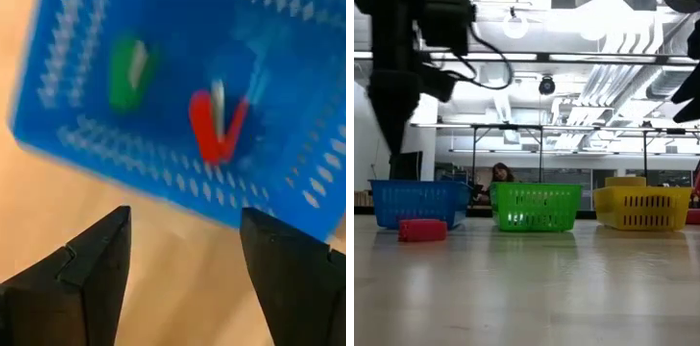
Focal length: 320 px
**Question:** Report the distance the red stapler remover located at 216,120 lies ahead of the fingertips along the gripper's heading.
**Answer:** 77 mm

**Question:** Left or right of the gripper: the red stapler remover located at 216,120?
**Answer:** Right

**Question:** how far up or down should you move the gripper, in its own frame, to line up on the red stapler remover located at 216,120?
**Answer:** Up by 22 mm

